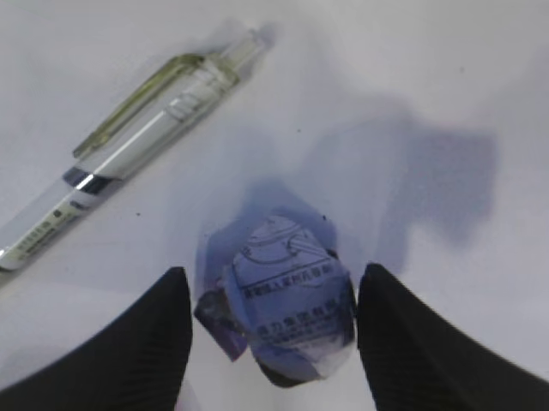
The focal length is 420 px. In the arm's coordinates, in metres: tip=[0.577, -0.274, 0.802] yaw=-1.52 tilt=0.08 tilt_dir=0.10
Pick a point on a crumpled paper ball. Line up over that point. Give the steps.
Crumpled paper ball: at (288, 312)
Spot straight below the gripper: (272, 277)
Gap right in the image ≈ 0.004 m
Gap up in the image ≈ -0.002 m
Image right, in the arm's axes = (cos(yaw), sin(yaw)) = (cos(-1.52), sin(-1.52)) = (0.051, -0.999)
Image up, in the arm's axes = (-sin(yaw), cos(yaw)) = (0.999, 0.051)
Move = gap right * image right + gap up * image up = 0.004 * (0.051, -0.999) + (-0.002) * (0.999, 0.051) = (-0.002, -0.004) m
Target = tip + move = (0.577, -0.274) + (-0.002, -0.004) = (0.575, -0.278) m
Length of the move = sqrt((-0.002)^2 + (-0.004)^2) = 0.004 m
Already lined up (within 0.02 m)? 0.004 < 0.02, so yes
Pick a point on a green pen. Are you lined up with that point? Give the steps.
Green pen: at (129, 150)
Spot straight below the gripper: (272, 277)
Gap right in the image ≈ -0.037 m
Gap up in the image ≈ 0.037 m
Image right, in the arm's axes = (cos(yaw), sin(yaw)) = (cos(-1.52), sin(-1.52)) = (0.051, -0.999)
Image up, in the arm's axes = (-sin(yaw), cos(yaw)) = (0.999, 0.051)
Move = gap right * image right + gap up * image up = -0.037 * (0.051, -0.999) + 0.037 * (0.999, 0.051) = (0.035, 0.039) m
Target = tip + move = (0.577, -0.274) + (0.035, 0.039) = (0.612, -0.235) m
Length of the move = sqrt(0.035^2 + 0.039^2) = 0.052 m
Lined up (within 0.02 m)? 0.052 >= 0.02, so no
